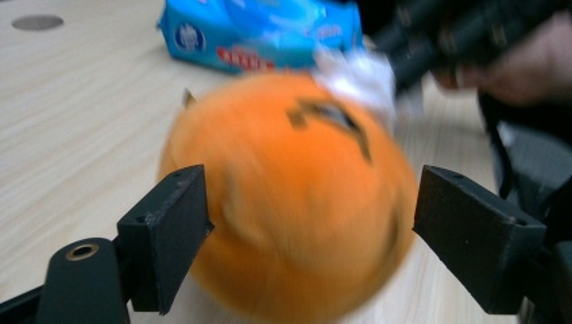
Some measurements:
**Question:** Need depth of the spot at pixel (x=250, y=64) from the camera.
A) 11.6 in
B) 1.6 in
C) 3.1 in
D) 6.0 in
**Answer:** A)

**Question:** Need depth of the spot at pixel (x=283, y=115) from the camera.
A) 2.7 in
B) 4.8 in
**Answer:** B)

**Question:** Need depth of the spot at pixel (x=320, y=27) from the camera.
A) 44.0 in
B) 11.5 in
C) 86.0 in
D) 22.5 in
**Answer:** B)

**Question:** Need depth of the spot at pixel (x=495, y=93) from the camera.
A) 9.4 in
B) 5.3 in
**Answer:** A)

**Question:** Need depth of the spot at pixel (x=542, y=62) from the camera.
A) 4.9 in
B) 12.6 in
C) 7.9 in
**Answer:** C)

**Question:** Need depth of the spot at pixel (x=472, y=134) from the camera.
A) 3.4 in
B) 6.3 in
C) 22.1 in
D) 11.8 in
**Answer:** D)

